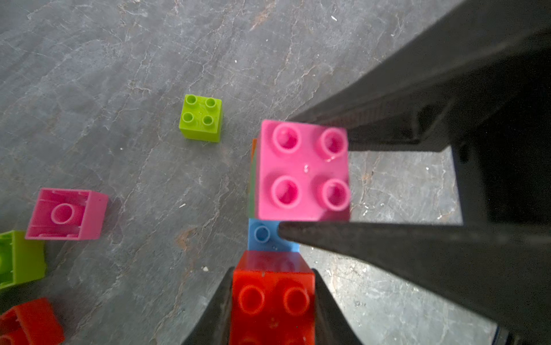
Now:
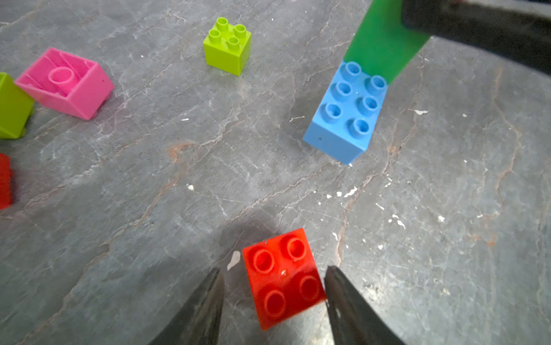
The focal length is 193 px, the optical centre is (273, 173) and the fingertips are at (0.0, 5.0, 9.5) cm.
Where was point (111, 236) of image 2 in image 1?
[155, 331]
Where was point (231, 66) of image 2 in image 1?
[210, 138]
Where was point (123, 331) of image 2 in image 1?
out of view
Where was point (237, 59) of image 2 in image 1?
[215, 134]
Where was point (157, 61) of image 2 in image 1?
[138, 150]
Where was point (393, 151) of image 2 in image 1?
[367, 178]
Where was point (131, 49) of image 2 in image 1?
[108, 144]
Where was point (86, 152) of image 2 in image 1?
[107, 266]
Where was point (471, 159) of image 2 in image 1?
[432, 165]
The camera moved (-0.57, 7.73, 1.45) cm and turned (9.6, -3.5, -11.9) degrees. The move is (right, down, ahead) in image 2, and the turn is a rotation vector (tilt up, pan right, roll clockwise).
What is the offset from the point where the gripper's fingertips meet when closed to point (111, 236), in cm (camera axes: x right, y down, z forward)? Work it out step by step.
Same point in image 1: (155, 331)
Lens distortion: small, but non-square pixels can throw off triangulation
Depth by eye ≈ 11.5 cm
Right of the camera ≈ -9.7 cm
Down from the camera ≈ 3.5 cm
From the fingertips = (right, down, depth) - fingertips = (-9.7, 3.5, 11.5) - (0.0, 5.0, 9.5) = (-9.7, -1.5, 2.0) cm
Between the fingers? no
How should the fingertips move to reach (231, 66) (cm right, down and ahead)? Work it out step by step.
Same point in image 1: (210, 138)
Lens distortion: small
With the camera's turn undone = (210, 138) rotated by (-9.6, 3.5, 11.9) degrees = (229, 160)
Shift in y = 160 - 66 = 94 px
Pixels from centre = 160 - 173 = -13 px
Depth = (focal length · move down - pixels from centre · move ahead) / shift = (193 · 7.73 - (-13) · 1.45) / 94 = (1491.89 - (-18.85)) / 94 = 1510.74 / 94 = 16.1 cm
Right of the camera ≈ -3.5 cm
Down from the camera ≈ -8.4 cm
From the fingertips = (right, down, depth) - fingertips = (-3.5, -8.4, 16.1) - (0.0, 5.0, 9.5) = (-3.5, -13.4, 6.6) cm
Between the fingers? no
